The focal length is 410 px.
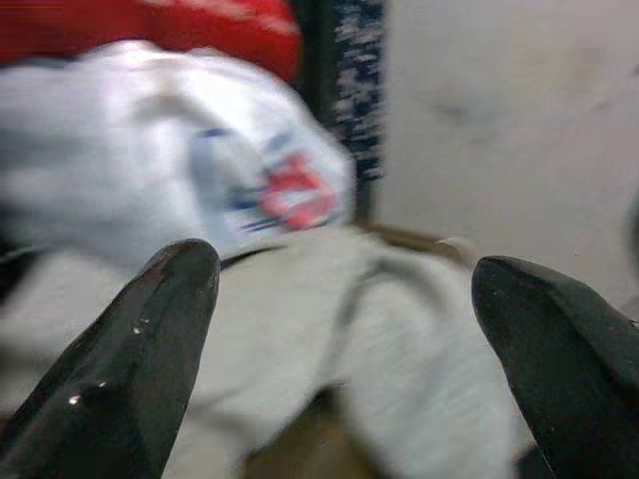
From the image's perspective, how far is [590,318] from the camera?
0.224ft

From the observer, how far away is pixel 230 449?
158 mm

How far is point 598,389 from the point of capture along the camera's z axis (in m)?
0.062

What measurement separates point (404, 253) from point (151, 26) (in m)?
0.280

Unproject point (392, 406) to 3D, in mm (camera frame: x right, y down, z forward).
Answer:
(37, 87, 212)

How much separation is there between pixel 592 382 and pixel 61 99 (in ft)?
0.962

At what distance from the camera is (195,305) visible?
0.281 feet

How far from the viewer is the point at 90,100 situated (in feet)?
0.823

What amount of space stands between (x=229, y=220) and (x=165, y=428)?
0.230 meters

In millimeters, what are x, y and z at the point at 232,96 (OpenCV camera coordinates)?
(-72, -113, 321)

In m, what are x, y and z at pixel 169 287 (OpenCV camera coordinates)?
(-0.028, 0.009, 0.074)

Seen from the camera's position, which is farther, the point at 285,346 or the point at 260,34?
the point at 260,34

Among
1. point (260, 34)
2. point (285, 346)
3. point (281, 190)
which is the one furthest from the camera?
point (260, 34)

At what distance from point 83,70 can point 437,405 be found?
30.0 cm

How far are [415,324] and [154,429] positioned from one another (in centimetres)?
20.2

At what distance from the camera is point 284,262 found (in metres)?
0.259

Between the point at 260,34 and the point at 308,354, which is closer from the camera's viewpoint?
the point at 308,354

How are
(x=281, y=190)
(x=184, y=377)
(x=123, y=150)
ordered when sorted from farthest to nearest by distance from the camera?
(x=281, y=190), (x=123, y=150), (x=184, y=377)

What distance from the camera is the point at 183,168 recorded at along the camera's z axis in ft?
0.877

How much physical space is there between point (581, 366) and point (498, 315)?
29 mm

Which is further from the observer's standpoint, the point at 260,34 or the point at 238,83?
the point at 260,34

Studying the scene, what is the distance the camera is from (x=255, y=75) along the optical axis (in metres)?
0.396

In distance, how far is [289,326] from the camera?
0.699ft
